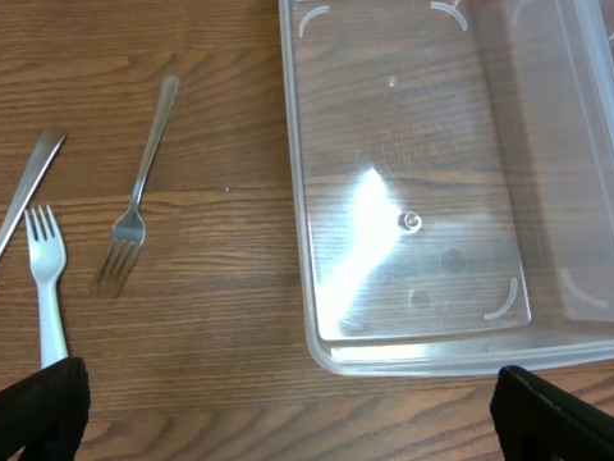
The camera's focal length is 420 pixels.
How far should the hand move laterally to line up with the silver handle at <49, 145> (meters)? 0.189 m left
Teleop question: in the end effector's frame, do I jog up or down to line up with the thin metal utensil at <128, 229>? down
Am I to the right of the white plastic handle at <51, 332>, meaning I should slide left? yes
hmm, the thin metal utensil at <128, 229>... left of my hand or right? left
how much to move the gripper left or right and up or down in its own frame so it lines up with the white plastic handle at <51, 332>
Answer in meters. 0.166 m left; 0.116 m down
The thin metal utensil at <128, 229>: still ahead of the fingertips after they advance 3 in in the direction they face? yes
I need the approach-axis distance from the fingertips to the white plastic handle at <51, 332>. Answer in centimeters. 15.4 cm
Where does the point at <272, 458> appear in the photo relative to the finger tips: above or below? below
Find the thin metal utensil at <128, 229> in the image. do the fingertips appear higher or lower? lower
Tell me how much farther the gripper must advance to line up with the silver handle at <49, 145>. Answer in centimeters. 24.6 cm
